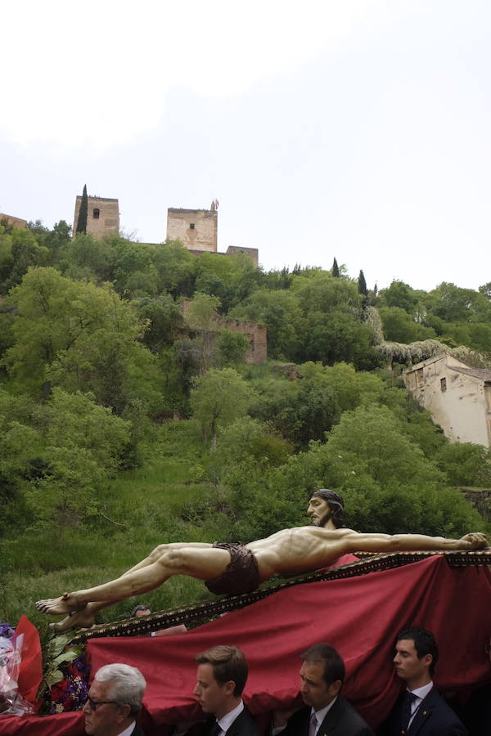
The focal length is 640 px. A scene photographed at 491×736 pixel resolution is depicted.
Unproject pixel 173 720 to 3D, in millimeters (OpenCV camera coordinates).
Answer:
(-451, 2218, 4051)

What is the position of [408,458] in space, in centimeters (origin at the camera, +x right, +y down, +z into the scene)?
(669, 370, 2636)

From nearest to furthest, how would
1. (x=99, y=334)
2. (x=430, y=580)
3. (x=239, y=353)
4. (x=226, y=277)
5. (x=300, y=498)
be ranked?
(x=430, y=580) → (x=300, y=498) → (x=99, y=334) → (x=239, y=353) → (x=226, y=277)

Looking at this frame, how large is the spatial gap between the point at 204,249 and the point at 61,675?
76320mm

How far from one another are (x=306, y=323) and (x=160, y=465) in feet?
91.1

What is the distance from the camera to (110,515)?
23250 millimetres

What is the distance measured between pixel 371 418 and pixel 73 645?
990 inches

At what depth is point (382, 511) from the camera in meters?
21.7

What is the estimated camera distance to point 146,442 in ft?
110

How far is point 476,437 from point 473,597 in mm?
34348

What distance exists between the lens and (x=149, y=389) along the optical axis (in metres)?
38.4

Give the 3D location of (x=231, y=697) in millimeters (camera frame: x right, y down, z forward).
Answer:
(-81, 1977, 3852)

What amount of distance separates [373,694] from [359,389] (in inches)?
1424

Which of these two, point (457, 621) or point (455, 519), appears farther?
point (455, 519)

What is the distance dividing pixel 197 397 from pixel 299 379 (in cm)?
959

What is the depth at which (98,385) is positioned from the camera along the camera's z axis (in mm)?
33688

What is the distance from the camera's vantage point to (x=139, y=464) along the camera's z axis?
29891 mm

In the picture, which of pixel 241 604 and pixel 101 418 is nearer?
pixel 241 604

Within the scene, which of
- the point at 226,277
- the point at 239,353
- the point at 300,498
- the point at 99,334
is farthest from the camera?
the point at 226,277

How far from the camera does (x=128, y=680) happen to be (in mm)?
3711

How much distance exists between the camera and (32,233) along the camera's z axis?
6284 cm

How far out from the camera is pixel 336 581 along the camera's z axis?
4.89 metres
